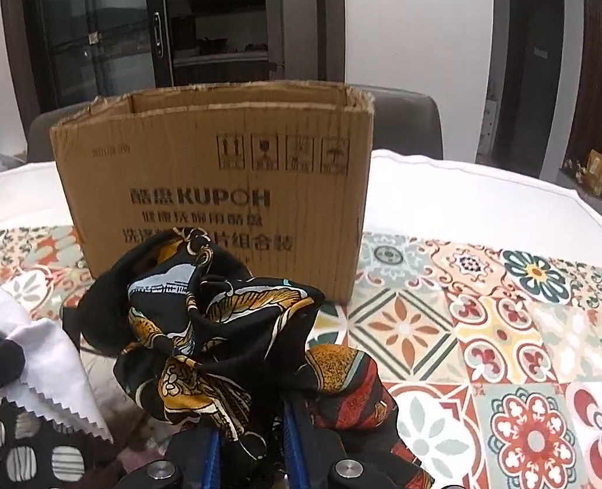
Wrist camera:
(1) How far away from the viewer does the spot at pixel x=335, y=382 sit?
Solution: 11.3 cm
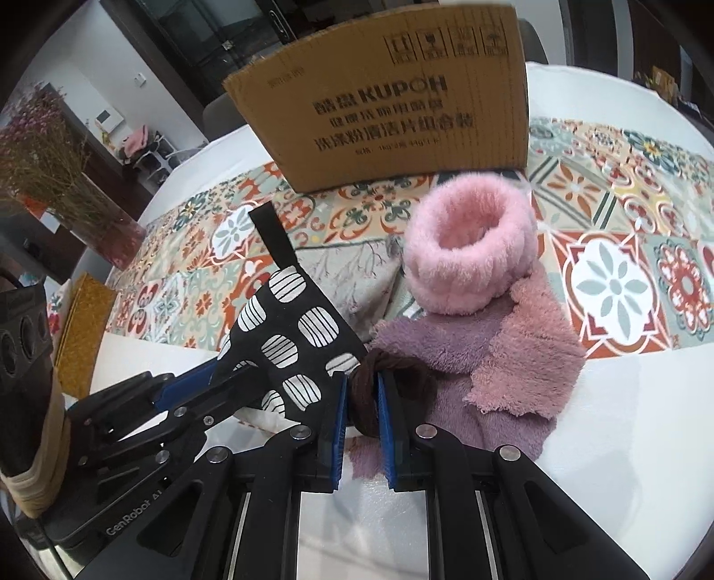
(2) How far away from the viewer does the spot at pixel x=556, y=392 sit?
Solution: 10.4 cm
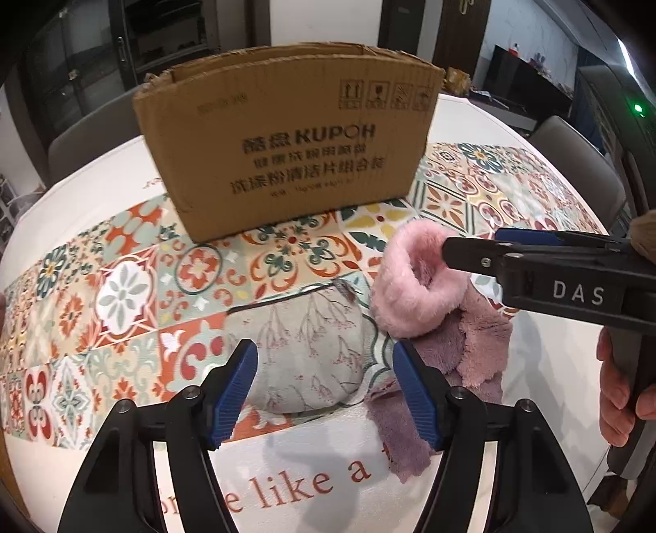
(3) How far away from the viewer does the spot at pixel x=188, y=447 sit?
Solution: 4.9 cm
